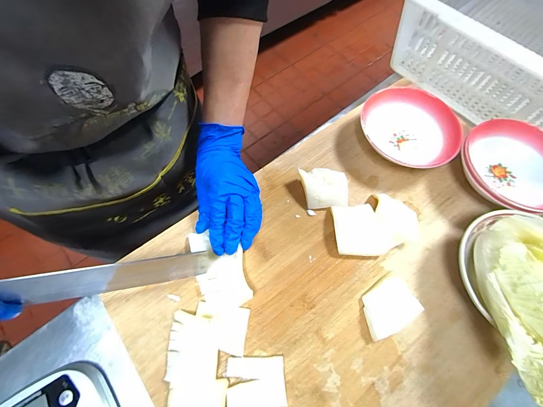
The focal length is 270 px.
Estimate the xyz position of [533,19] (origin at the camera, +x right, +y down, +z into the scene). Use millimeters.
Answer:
(559, -393, 570)

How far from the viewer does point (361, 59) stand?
5.092 ft

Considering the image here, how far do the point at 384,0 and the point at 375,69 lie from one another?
411 mm

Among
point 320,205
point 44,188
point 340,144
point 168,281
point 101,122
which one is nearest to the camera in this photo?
point 101,122

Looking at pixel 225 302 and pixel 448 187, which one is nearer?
pixel 225 302

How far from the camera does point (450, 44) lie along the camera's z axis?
0.384 metres

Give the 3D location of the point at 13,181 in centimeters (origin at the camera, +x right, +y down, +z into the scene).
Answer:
(-25.4, -2.2, 26.3)

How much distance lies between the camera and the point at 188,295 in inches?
12.41

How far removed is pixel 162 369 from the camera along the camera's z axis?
0.284m

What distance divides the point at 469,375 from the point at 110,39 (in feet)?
1.435

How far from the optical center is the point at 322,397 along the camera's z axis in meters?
0.279

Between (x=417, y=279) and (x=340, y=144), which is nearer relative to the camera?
(x=417, y=279)

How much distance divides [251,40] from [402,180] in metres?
0.273

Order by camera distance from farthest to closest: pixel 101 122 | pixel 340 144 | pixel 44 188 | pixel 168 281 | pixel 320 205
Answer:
pixel 340 144, pixel 320 205, pixel 168 281, pixel 44 188, pixel 101 122

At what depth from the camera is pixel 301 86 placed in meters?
1.485

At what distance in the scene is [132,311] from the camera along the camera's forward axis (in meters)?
0.306

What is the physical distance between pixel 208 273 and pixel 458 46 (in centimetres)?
45.9

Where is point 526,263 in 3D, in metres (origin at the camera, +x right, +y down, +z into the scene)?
(0.250, 0.059, 0.262)

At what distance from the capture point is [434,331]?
1.005 feet

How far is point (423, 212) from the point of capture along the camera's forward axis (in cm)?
36.4

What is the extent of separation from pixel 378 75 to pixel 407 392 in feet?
5.502

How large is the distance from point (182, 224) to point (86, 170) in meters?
0.120

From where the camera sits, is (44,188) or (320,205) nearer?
(44,188)
